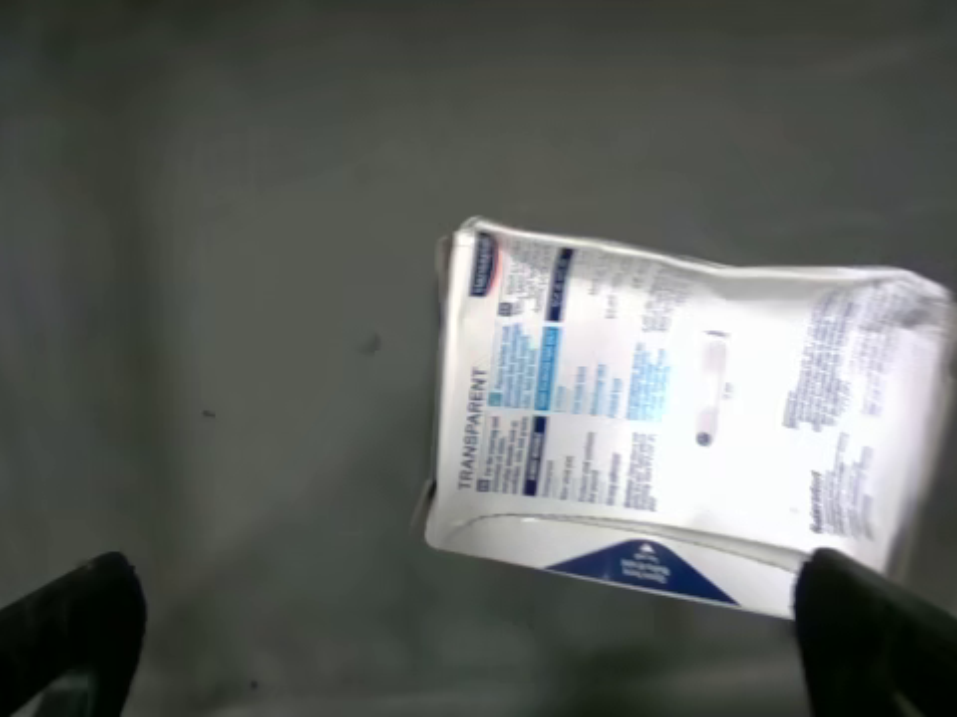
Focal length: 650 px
How far should the jaws open to grab the white carton (cm)?
Around 8.6 centimeters.
How long is the white carton physically (cm)?
Around 12.7 centimeters.
